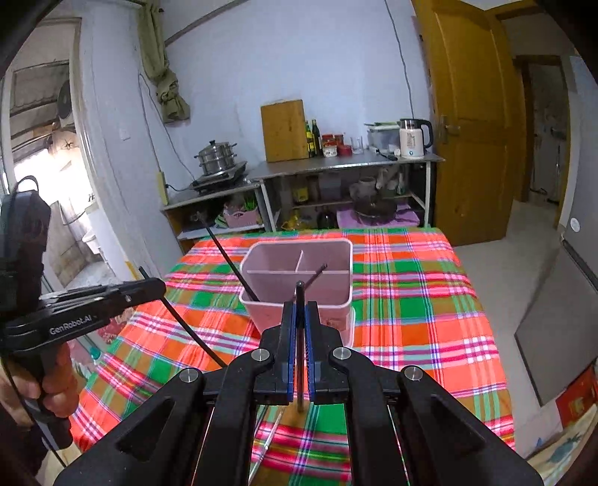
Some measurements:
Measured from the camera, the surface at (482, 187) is 122 cm away.
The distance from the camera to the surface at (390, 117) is 138 cm.
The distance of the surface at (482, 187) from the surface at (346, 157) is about 105 cm.
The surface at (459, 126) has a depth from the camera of 102 cm.
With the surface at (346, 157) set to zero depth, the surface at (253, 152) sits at 25 cm.
